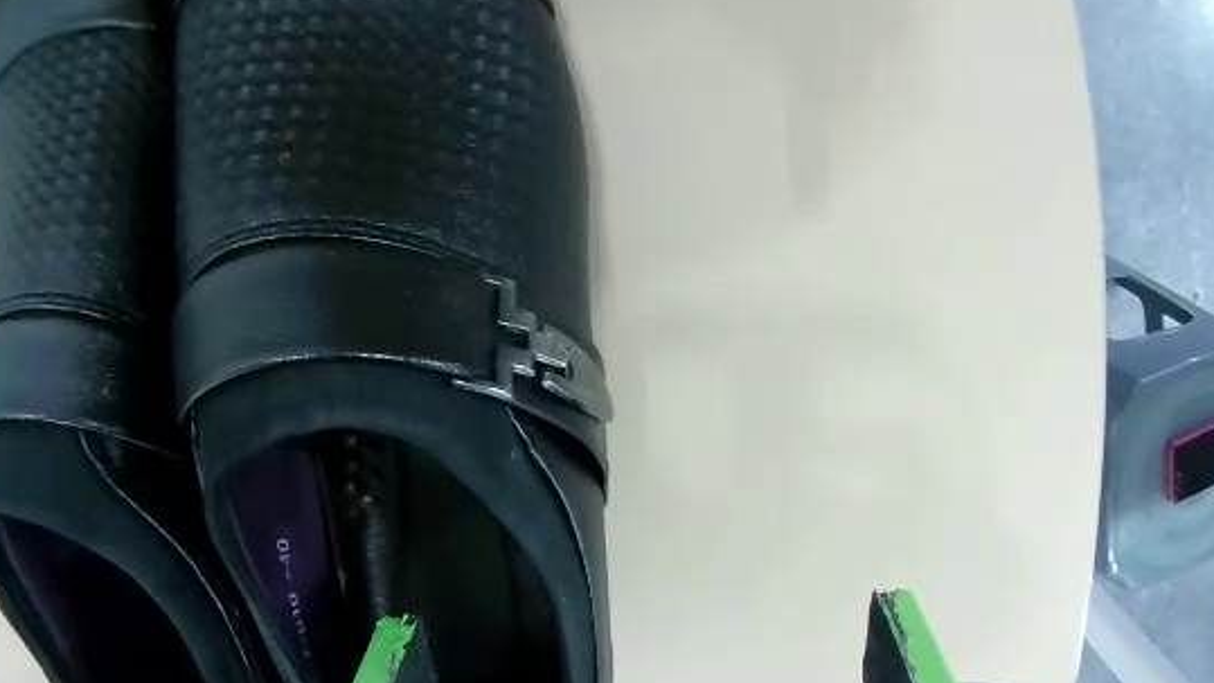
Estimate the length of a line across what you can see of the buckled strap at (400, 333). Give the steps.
True span ≈ 7.3 cm
Edges: (177, 323), (575, 341)
Apparent span = √((575 − 177)² + (341 − 323)²) = 398 px
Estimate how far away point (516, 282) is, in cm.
14.9
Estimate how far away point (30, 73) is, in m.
0.16
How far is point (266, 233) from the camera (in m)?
0.13
